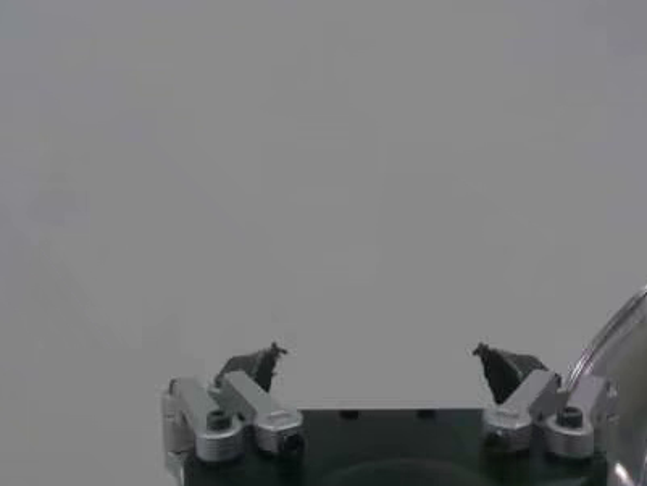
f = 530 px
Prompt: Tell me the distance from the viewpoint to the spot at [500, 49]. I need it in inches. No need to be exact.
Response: around 20 inches

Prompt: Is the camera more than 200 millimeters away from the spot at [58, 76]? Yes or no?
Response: yes

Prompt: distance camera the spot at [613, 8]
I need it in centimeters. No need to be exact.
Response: around 49 centimeters

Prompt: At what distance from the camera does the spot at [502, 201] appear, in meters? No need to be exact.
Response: around 0.51 meters

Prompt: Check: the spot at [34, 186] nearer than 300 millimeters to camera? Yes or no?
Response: no

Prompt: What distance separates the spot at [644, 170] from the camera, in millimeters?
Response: around 499 millimeters

